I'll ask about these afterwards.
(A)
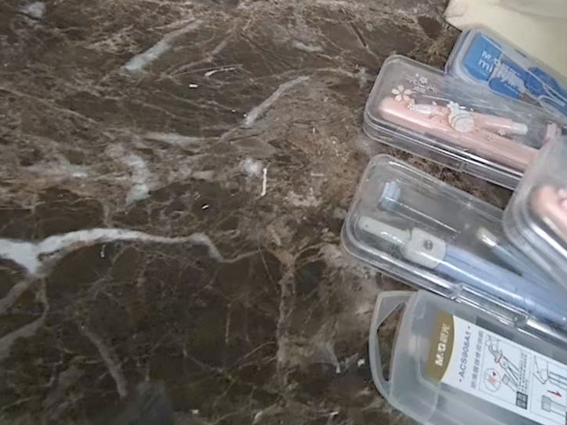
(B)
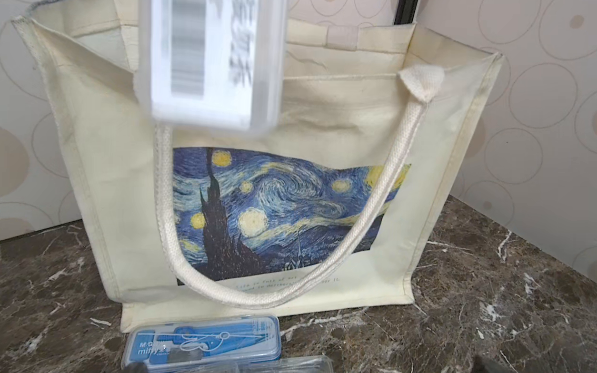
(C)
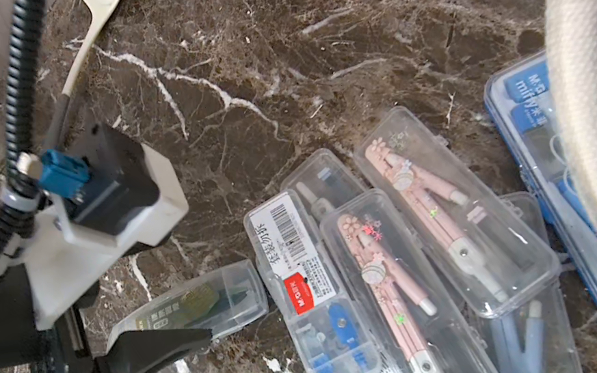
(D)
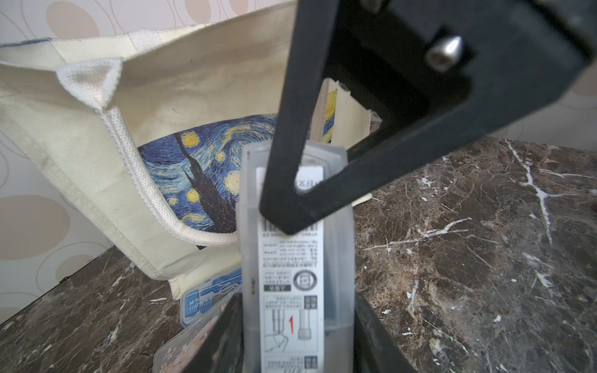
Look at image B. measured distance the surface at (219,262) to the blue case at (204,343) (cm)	9
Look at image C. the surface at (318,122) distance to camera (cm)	37
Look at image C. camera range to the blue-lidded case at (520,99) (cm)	32
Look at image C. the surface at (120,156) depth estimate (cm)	18
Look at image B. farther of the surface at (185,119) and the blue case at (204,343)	blue case at (204,343)
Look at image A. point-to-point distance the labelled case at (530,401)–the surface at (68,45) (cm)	23
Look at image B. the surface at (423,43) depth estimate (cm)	36
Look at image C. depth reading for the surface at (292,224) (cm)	30
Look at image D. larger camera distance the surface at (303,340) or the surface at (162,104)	surface at (162,104)
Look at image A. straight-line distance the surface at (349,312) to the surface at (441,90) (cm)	11
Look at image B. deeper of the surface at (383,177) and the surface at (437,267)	surface at (437,267)
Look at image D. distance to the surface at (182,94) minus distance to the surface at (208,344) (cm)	12
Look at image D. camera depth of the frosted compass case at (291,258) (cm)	7
